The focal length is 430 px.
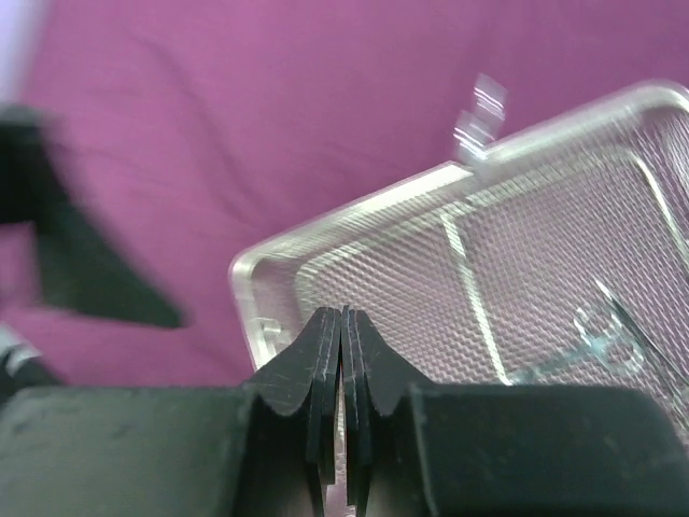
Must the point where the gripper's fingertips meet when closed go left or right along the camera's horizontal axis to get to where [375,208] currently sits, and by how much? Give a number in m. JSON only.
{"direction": "right", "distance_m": 0.029}

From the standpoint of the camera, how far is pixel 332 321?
0.398 ft

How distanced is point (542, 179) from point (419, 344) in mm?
173

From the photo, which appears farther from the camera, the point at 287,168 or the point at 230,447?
the point at 287,168

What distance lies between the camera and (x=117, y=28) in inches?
21.26

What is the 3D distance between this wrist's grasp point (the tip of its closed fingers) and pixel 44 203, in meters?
0.142

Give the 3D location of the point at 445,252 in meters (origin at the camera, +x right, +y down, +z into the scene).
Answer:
(0.090, -0.004, 0.373)

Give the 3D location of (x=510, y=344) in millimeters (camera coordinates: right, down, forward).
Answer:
(140, 72, 350)

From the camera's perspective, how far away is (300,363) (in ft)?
0.293

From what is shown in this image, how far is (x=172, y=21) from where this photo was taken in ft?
1.653

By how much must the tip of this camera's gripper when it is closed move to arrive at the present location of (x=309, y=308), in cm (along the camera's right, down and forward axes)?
(-3.0, 3.3, 27.4)

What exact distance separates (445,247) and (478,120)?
0.371ft

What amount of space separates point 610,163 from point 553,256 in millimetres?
83

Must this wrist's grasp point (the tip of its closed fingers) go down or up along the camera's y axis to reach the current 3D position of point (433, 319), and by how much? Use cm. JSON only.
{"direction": "down", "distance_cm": 3.6}

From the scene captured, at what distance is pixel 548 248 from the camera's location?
1.117 feet

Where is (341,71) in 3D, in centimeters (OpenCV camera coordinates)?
(-0.1, -18.3, 41.6)

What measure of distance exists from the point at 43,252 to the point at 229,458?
0.217m

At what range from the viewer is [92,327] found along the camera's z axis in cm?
54.7

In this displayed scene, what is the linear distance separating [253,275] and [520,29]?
12.21 inches

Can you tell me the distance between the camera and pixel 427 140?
1.251ft

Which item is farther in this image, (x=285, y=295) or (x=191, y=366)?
(x=191, y=366)

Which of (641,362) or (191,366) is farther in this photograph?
(191,366)

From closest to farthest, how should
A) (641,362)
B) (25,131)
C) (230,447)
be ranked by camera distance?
(230,447), (25,131), (641,362)

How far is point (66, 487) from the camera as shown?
28mm

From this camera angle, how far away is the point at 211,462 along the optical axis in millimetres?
29

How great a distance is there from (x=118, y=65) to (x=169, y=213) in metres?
0.216

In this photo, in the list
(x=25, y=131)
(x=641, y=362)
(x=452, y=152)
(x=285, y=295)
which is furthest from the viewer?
(x=285, y=295)
